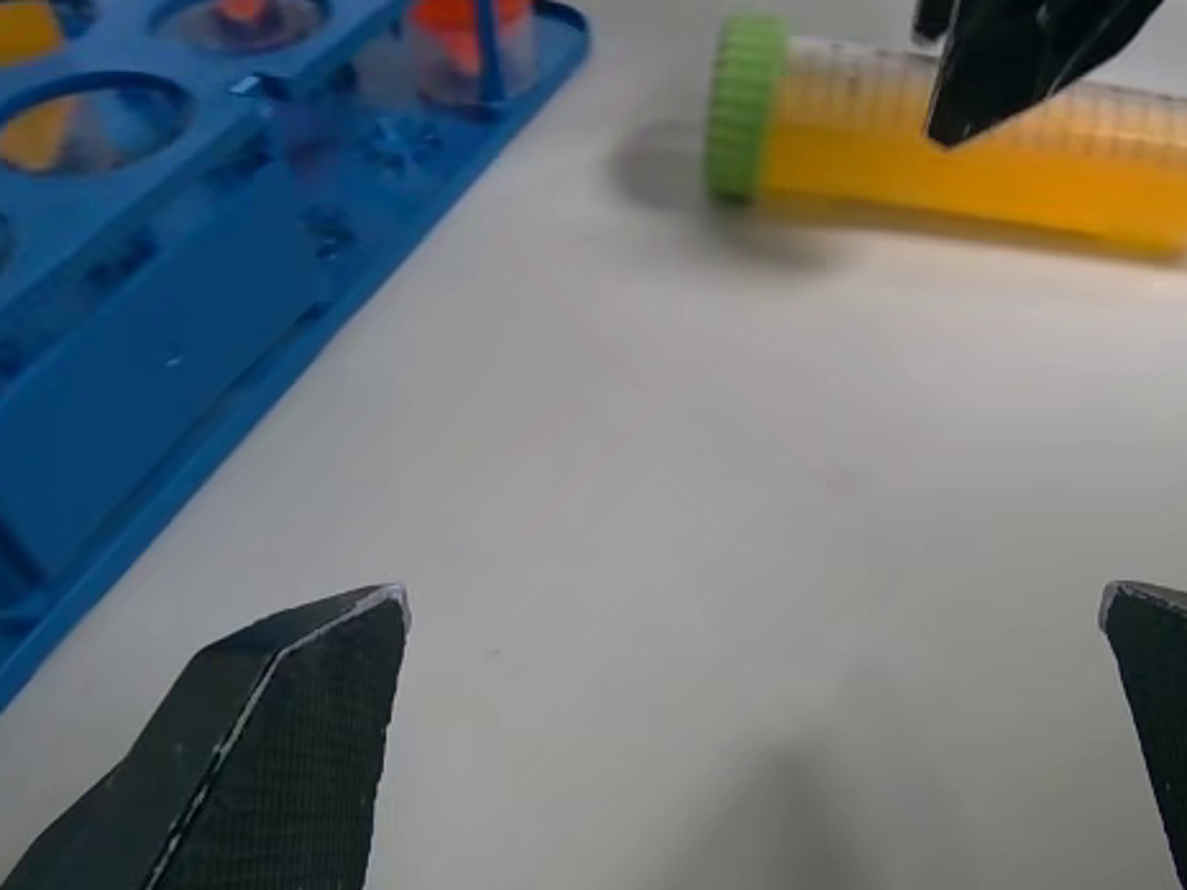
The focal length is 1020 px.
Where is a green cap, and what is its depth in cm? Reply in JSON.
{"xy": [750, 60], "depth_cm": 18.8}
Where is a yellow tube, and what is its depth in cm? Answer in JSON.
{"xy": [812, 118], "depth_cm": 19.1}
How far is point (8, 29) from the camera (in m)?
0.168
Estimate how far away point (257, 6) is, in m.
0.169
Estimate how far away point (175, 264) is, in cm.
13.9
